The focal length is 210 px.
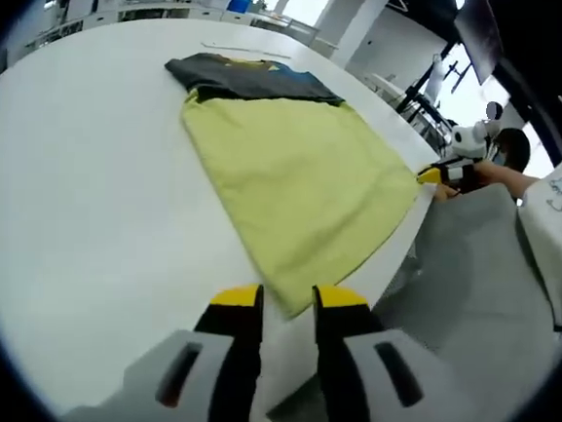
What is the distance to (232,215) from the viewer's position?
15.4cm

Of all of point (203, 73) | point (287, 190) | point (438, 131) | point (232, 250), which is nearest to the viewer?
point (232, 250)

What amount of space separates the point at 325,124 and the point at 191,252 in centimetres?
27.6

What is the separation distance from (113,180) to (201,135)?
0.097 m

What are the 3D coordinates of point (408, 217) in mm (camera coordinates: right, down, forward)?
(186, 12, 259)

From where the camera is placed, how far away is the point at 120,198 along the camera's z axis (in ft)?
0.394

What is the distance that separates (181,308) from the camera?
4.10 inches

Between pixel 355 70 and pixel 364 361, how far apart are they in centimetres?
584.0

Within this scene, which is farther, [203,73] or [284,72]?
[284,72]

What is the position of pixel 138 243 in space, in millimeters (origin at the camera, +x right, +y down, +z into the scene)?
(-95, 23, 112)

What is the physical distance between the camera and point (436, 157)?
0.616 metres

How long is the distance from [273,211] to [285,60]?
54.0cm

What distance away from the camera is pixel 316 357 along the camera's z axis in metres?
0.116

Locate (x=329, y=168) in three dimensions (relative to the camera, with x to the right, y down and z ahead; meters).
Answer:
(0.058, -0.051, 0.236)

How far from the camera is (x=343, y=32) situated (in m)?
2.872

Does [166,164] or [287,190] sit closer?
[166,164]

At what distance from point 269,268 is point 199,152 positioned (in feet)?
0.395

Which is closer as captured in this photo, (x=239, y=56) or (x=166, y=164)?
(x=166, y=164)

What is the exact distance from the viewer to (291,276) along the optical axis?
0.144 metres

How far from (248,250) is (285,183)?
0.078 metres

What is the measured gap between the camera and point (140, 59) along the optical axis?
23.5 cm

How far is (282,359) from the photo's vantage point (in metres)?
0.109

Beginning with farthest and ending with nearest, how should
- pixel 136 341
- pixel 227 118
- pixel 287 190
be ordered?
pixel 227 118 → pixel 287 190 → pixel 136 341
